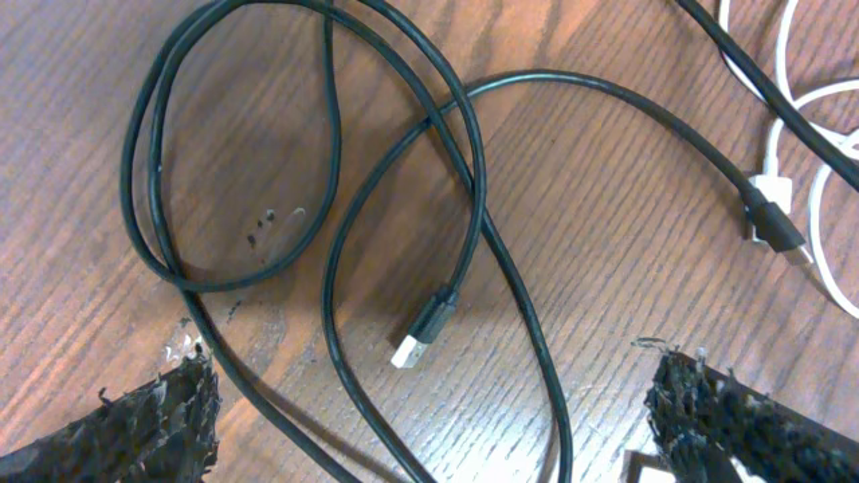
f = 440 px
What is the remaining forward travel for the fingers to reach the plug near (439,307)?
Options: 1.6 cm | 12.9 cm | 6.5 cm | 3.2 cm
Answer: 6.5 cm
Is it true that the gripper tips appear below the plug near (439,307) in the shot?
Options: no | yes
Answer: yes
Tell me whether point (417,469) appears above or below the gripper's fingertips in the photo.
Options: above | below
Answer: below
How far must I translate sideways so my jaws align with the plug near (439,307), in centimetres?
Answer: right: 0.5 cm
